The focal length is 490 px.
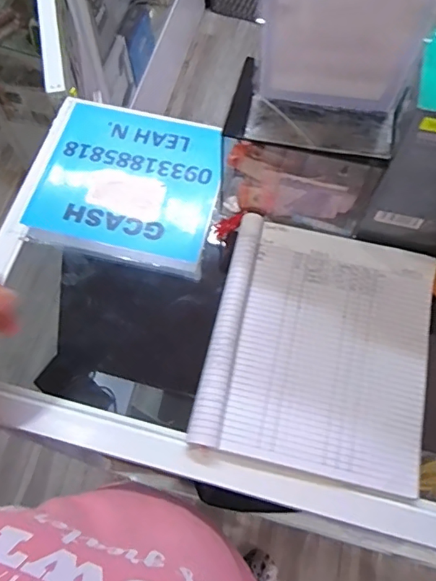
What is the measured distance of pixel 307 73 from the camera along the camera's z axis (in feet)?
1.38

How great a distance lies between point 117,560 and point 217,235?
344mm

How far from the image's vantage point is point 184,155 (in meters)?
0.60

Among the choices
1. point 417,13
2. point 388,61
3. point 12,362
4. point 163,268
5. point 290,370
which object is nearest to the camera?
point 417,13

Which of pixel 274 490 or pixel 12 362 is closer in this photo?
pixel 274 490

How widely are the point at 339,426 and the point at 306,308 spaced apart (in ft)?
0.40

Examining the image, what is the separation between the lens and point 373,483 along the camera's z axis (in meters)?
0.45

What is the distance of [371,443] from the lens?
0.46m

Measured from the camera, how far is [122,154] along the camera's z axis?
0.60 meters

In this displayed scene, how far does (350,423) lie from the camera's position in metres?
0.46

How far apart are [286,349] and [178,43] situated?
1.98 m

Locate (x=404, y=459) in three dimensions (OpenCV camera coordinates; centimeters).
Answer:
(17.2, 15.6, 45.2)

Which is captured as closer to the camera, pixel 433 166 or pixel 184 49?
pixel 433 166

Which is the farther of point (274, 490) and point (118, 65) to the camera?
point (118, 65)

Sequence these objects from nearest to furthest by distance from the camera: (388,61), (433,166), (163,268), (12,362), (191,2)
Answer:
(388,61)
(433,166)
(163,268)
(12,362)
(191,2)

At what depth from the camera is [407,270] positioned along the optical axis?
0.53 metres

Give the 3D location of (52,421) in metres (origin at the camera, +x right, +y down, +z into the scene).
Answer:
(-0.159, 0.126, 0.468)

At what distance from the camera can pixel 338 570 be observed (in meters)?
1.31

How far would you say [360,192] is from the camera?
50.2 cm

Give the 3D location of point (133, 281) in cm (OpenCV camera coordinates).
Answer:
(-9.2, -1.0, 53.7)

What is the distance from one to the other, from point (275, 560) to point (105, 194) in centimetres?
115.8

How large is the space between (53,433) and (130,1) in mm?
1476

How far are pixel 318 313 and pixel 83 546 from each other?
1.010 feet
